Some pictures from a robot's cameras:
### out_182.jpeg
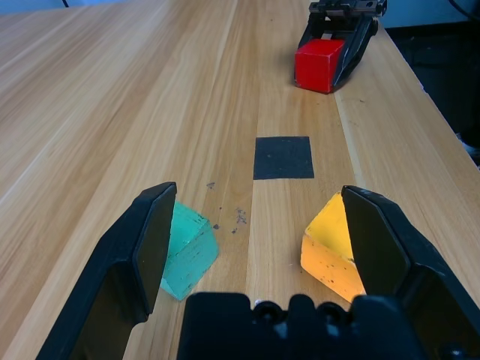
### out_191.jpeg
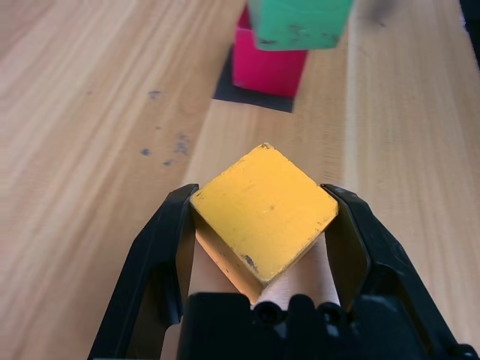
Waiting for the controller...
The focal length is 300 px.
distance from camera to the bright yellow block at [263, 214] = 3.7 inches
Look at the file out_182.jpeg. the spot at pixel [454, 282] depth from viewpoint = 2.7 inches
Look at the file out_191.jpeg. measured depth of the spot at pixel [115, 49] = 7.6 inches
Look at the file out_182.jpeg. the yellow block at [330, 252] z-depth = 5.8 inches
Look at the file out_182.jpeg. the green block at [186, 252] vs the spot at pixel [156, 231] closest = the spot at pixel [156, 231]
